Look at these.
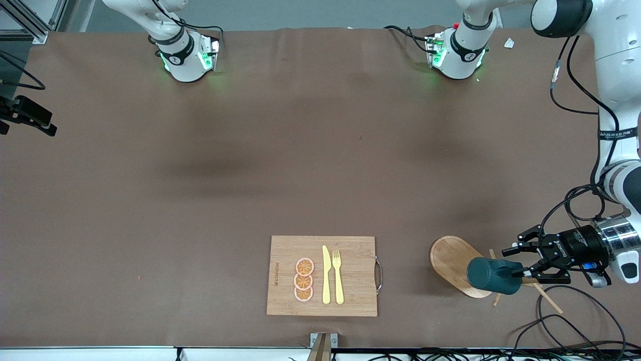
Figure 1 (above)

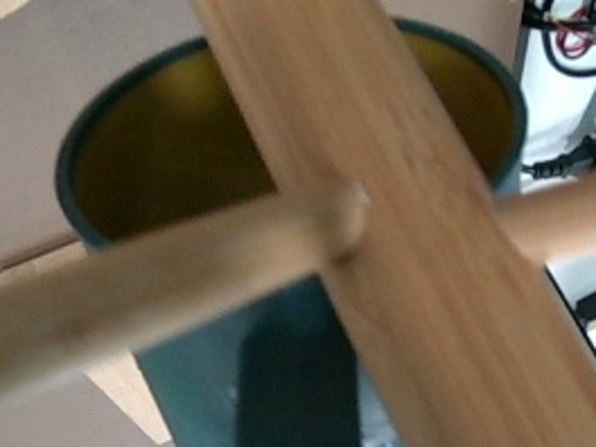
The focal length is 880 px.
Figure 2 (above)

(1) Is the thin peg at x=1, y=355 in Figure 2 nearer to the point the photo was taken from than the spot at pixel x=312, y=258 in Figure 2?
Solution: Yes.
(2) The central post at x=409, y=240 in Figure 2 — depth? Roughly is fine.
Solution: 10 cm.
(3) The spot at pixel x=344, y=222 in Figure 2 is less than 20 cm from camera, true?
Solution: Yes.
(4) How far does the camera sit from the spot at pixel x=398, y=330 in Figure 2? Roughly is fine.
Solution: 10 cm.
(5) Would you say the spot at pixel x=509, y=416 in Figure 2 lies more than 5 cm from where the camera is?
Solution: Yes.
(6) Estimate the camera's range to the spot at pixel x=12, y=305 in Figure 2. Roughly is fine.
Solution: 8 cm.
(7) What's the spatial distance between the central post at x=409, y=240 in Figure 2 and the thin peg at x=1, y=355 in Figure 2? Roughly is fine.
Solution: 5 cm.
